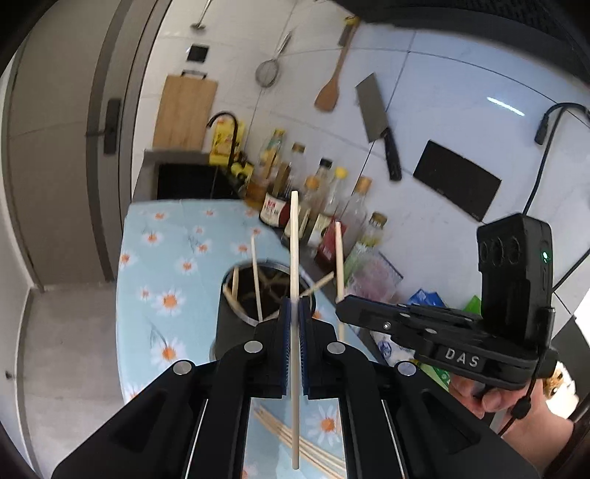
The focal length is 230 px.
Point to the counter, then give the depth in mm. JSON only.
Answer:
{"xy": [177, 251], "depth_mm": 471}

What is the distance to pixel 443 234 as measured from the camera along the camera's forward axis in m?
0.374

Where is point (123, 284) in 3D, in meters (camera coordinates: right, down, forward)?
(-0.333, 0.073, 0.343)

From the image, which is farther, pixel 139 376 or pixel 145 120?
pixel 145 120

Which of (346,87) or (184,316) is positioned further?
(346,87)

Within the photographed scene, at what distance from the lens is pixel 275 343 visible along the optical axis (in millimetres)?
85

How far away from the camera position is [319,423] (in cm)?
26.4

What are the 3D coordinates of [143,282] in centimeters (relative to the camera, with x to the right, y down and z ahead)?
(-29.6, 7.0, 36.6)

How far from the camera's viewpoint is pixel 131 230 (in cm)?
46.9

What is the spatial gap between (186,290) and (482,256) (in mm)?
452

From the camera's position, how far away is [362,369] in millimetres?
67

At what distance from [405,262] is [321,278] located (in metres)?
0.210

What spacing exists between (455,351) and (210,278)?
44.1 cm

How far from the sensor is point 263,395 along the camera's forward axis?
67 millimetres

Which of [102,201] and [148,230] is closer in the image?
[148,230]

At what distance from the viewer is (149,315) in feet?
1.048

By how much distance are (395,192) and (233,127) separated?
853 mm

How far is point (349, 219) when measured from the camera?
50.8 cm
